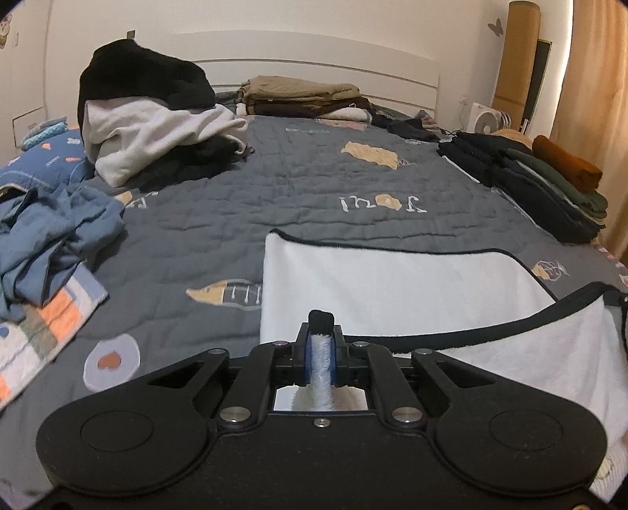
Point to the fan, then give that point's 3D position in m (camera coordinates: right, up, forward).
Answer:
(486, 119), at (1.102, 0.934, 1.593)

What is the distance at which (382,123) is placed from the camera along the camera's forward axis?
1.42 metres

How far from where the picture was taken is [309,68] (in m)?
1.48

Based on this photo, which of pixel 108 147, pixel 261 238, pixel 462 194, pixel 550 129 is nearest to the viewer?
pixel 261 238

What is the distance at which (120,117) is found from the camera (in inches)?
18.89

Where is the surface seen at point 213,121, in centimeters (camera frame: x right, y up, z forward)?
(-26.3, 33.0, 61.9)

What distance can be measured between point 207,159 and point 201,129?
73mm

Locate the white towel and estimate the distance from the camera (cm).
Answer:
(393, 290), 35.3 cm

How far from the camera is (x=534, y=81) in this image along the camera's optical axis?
1373 millimetres

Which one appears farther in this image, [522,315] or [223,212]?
[223,212]

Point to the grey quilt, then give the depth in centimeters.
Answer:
[314, 177], 66.6 centimeters

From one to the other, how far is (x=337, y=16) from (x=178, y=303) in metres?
1.87

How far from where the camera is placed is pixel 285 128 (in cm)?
110.7

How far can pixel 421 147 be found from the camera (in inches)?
45.77

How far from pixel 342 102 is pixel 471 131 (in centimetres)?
90.9

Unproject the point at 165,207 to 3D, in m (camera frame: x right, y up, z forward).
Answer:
(-0.284, 0.092, 0.470)

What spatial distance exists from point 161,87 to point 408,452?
754 mm

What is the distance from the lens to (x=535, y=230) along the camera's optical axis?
24.57 inches

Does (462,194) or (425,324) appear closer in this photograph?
(425,324)

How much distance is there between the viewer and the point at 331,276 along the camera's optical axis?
357 mm
